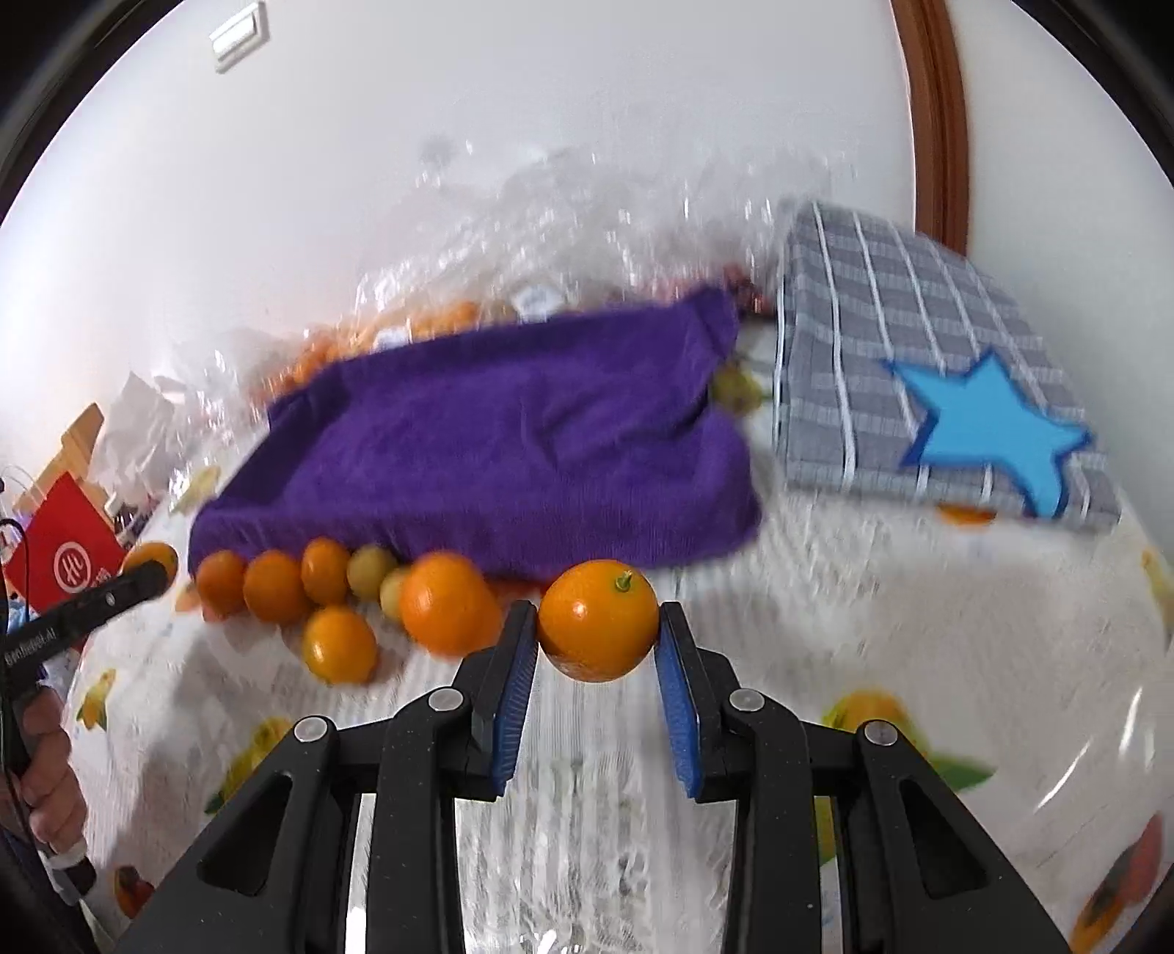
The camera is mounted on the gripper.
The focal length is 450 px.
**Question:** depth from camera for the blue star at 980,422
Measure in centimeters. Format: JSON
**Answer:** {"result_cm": 18.8}

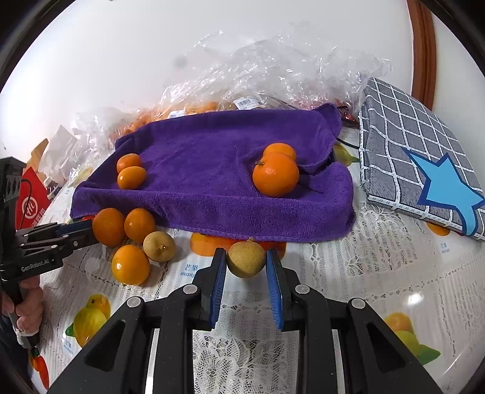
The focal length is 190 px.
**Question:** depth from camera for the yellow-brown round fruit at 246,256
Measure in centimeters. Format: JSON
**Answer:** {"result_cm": 10.8}

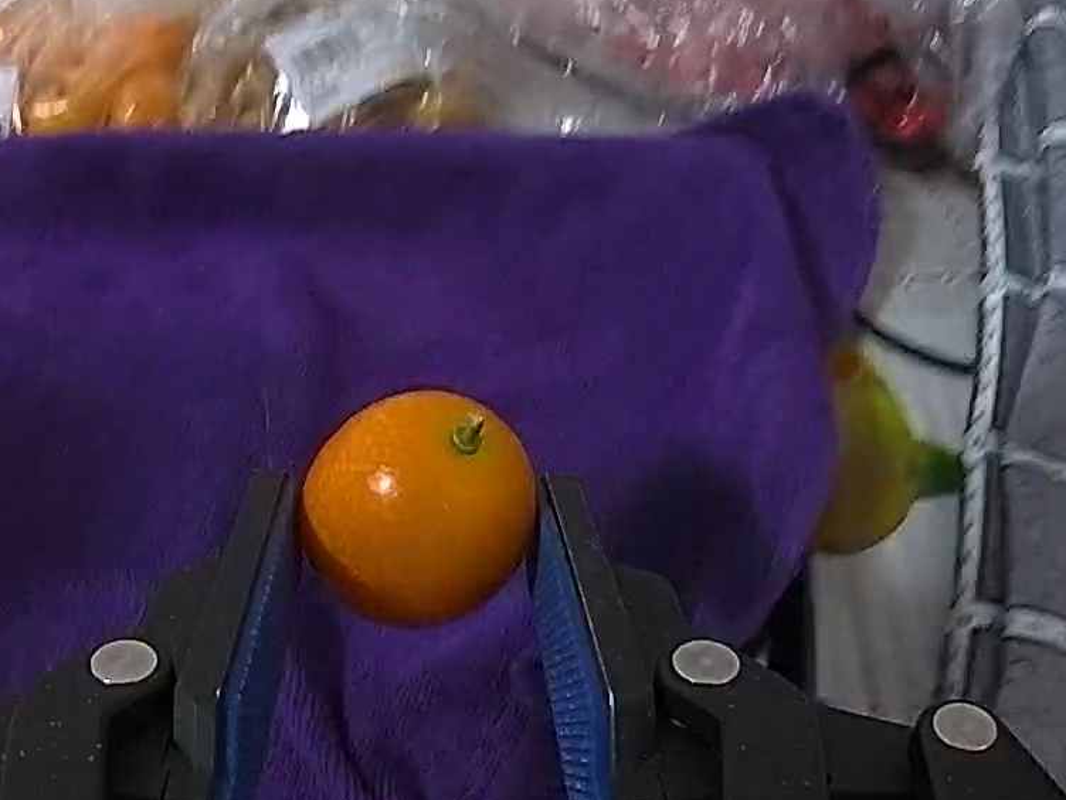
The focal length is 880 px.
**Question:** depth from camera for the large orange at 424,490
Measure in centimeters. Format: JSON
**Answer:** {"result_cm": 10.5}

